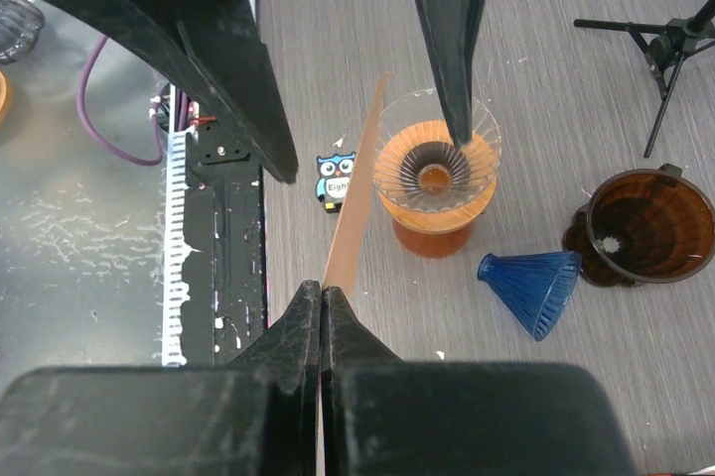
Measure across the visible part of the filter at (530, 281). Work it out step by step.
True size: about 7.3 cm
Opposite edges: (506, 304), (563, 252)
Apparent size = sqrt((563 - 506)^2 + (304 - 252)^2) = 77 px
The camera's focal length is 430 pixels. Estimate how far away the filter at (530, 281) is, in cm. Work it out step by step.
Depth = focal length * true size / apparent size = 430 * 7.3 / 77 = 40.8 cm
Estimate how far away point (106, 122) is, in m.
0.613
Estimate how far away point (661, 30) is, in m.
0.443
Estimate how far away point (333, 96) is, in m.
0.559
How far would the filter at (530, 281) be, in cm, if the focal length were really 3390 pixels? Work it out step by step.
Depth = focal length * true size / apparent size = 3390 * 7.3 / 77 = 321.4 cm
